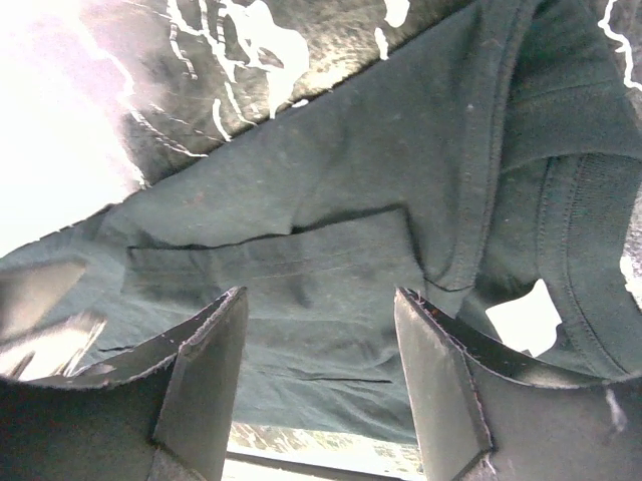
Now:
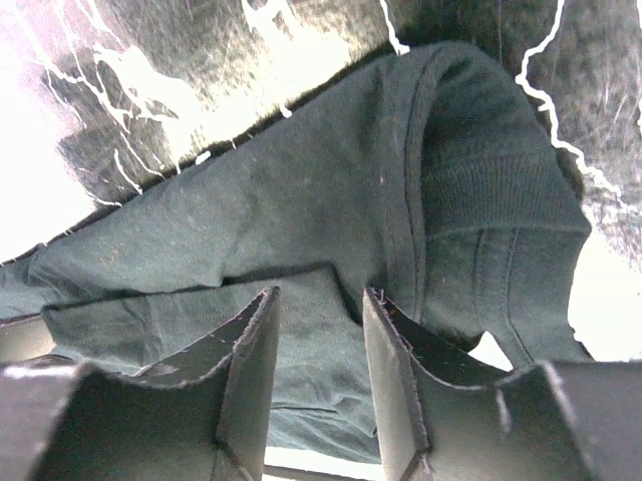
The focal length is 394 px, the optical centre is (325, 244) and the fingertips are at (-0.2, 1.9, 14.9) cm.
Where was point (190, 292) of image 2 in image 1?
[259, 239]
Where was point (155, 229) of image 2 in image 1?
[246, 167]
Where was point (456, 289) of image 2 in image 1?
[519, 227]
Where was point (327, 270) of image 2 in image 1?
[399, 211]
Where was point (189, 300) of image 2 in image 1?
[258, 246]
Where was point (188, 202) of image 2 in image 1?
[284, 137]
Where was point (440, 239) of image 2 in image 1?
[512, 176]
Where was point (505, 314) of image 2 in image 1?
[563, 250]
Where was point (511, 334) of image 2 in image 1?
[564, 279]
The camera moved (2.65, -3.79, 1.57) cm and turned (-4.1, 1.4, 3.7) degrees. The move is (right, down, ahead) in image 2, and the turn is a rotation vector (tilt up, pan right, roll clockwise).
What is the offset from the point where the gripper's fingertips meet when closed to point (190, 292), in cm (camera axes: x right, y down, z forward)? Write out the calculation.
Same point in image 1: (259, 239)
Lens distortion: small
Without the rotation = (259, 239) rotated by (4.1, -1.4, -3.7) degrees = (248, 215)
Parallax in y = 215 − 292 = -77 px
Pixels from centre = 215 − 244 = -29 px
Depth = (focal length × move down − pixels from centre × move ahead) ÷ parallax = (394 × (-3.79) − (-29) × 1.57) ÷ (-77) = (-1493.26 − (-45.53)) ÷ (-77) = -1447.73 ÷ (-77) = 18.8 cm
Right of the camera = (x − centre x) × depth ÷ focal length = (190 − 325) × 18.8 ÷ 394 = -6.4 cm
Down from the camera = (y − centre y) × depth ÷ focal length = (292 − 244) × 18.8 ÷ 394 = 2.3 cm
Offset = (right, down, depth) − fingertips = (-6.4, 2.3, 18.8) − (-0.2, 1.9, 14.9) = (-6.2, 0.4, 3.9) cm
Between the fingers? no
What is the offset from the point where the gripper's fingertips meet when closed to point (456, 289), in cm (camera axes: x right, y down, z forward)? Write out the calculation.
Same point in image 1: (519, 227)
Lens distortion: small
Without the rotation = (519, 227) rotated by (4.1, -1.4, -3.7) degrees = (506, 187)
Parallax in y = 187 − 289 = -102 px
Pixels from centre = 187 − 244 = -57 px
Depth = (focal length × move down − pixels from centre × move ahead) ÷ parallax = (394 × (-3.79) − (-57) × 1.57) ÷ (-102) = (-1493.26 − (-89.49)) ÷ (-102) = -1403.77 ÷ (-102) = 13.8 cm
Right of the camera = (x − centre x) × depth ÷ focal length = (456 − 325) × 13.8 ÷ 394 = 4.6 cm
Down from the camera = (y − centre y) × depth ÷ focal length = (289 − 244) × 13.8 ÷ 394 = 1.6 cm
Offset = (right, down, depth) − fingertips = (4.6, 1.6, 13.8) − (-0.2, 1.9, 14.9) = (4.8, -0.3, -1.1) cm
Between the fingers? maybe
